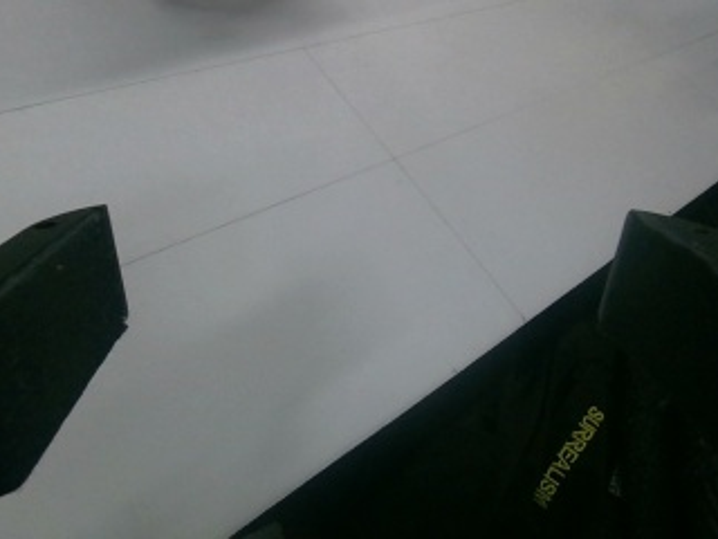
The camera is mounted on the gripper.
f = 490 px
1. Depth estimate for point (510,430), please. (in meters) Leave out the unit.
0.276
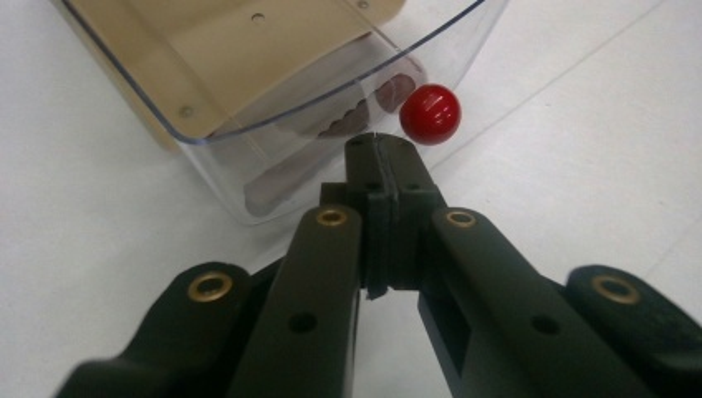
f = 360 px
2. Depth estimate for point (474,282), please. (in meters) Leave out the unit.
0.062
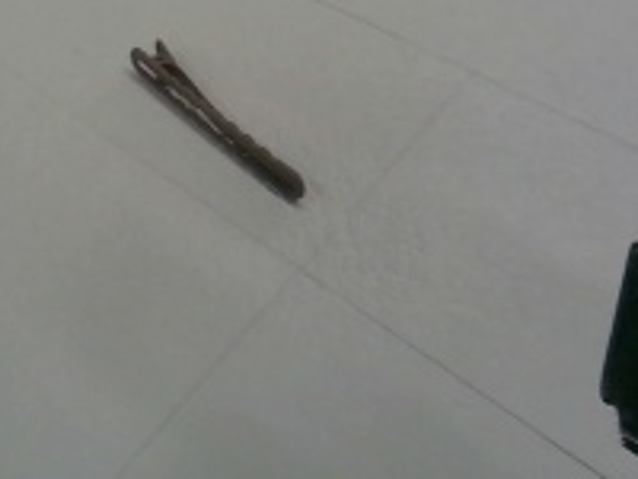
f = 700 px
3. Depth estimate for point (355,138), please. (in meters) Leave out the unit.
0.225
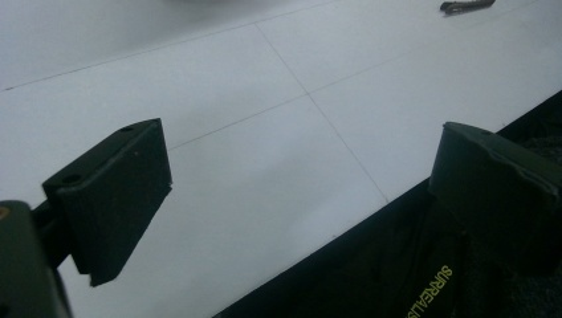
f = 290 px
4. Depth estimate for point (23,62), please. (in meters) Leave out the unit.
0.210
